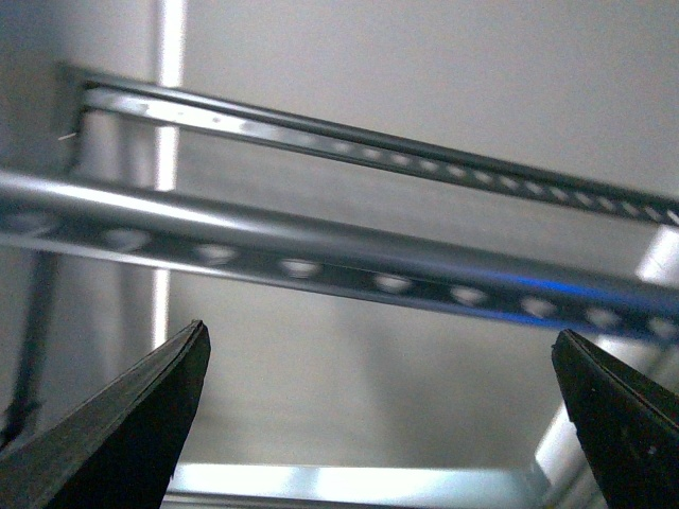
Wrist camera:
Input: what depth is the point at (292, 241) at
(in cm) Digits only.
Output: 26.7
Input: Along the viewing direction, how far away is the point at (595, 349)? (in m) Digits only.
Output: 0.088
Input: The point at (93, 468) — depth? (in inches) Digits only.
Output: 2.4
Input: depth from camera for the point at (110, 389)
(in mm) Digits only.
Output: 72
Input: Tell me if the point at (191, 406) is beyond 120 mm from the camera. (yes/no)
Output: No.
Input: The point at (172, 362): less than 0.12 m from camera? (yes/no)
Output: Yes.
